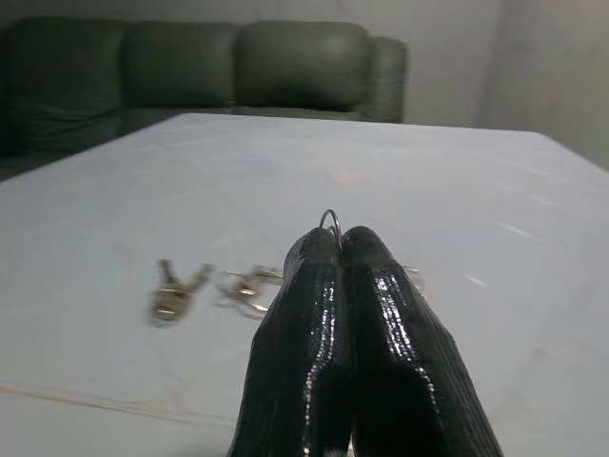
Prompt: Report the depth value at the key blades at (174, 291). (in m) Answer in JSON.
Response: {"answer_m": 0.250}

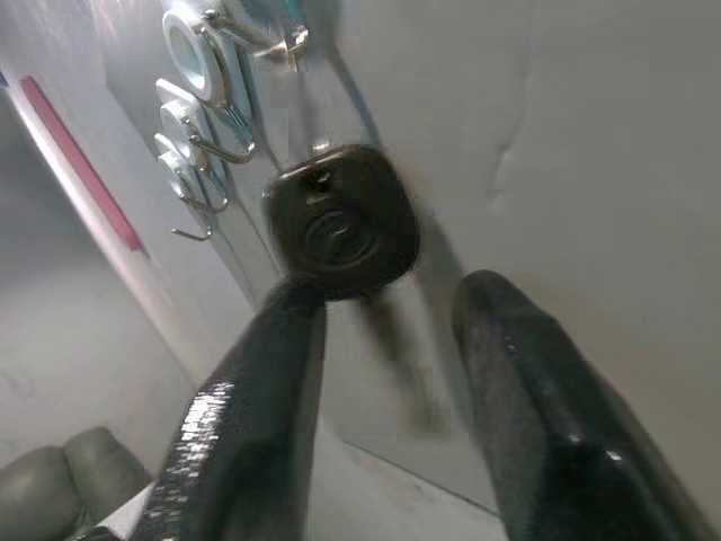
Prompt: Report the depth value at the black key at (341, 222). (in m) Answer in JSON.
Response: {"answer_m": 0.107}

